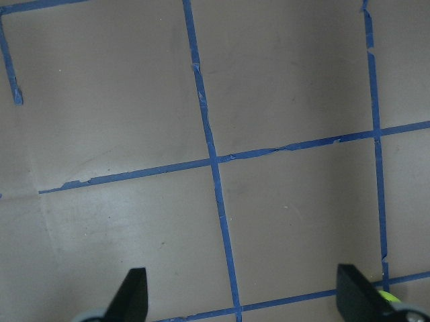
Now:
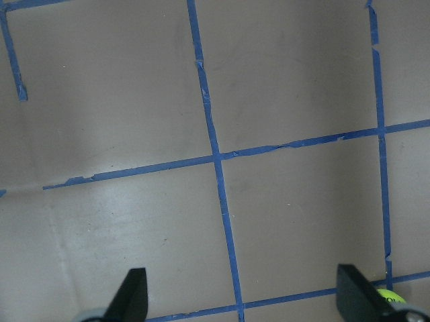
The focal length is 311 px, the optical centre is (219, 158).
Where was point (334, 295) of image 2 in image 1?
[334, 296]
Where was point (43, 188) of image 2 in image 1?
[39, 192]
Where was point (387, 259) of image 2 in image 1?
[383, 260]
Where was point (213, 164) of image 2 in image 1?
[210, 167]
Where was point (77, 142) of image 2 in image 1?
[73, 146]
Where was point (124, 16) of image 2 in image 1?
[120, 20]
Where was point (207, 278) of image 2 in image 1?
[205, 281]
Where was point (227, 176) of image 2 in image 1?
[224, 179]
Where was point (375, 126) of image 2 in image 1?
[371, 129]
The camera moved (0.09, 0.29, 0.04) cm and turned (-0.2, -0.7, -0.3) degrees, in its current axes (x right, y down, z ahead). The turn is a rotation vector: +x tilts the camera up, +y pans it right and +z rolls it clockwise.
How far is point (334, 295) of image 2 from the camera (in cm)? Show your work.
Same point in image 1: (334, 296)
Lens distortion: small
Corrected for the turn = (334, 296) rotated by (0.2, 0.7, 0.3) degrees = (337, 296)
Parallax in x = 337 - 334 = 3 px, too small to triangulate
Estimated depth ≈ 48.5 cm
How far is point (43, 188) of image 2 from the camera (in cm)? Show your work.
Same point in image 1: (39, 192)
Lens distortion: small
Corrected for the turn = (39, 192) rotated by (0.2, 0.7, 0.3) degrees = (44, 190)
Parallax in y = 190 - 188 = 2 px, too small to triangulate
Estimated depth ≈ 43.7 cm
